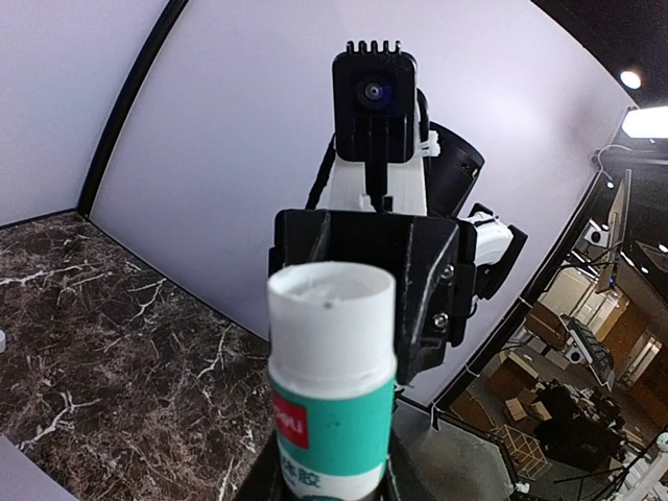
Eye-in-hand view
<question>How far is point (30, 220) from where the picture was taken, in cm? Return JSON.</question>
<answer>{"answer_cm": 57.8}</answer>
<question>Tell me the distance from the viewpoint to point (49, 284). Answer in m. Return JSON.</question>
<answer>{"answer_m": 0.480}</answer>
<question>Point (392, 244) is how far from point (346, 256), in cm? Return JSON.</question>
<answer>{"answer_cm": 2.2}</answer>
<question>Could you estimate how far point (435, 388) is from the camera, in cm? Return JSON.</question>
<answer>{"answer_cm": 80.0}</answer>
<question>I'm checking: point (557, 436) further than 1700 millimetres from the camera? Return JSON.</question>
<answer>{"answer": true}</answer>
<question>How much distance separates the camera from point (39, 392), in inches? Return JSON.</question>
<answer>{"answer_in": 12.6}</answer>
